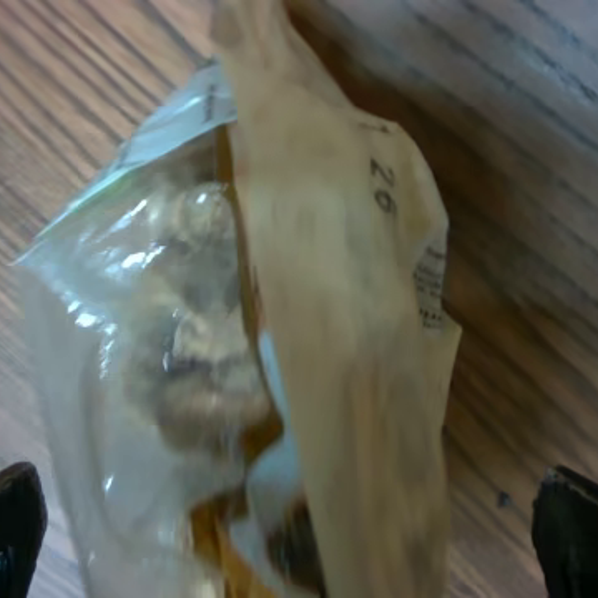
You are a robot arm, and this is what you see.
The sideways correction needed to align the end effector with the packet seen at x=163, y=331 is 2.4 cm left.
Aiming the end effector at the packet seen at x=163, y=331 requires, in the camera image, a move up.
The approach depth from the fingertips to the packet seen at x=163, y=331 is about 2.3 cm.
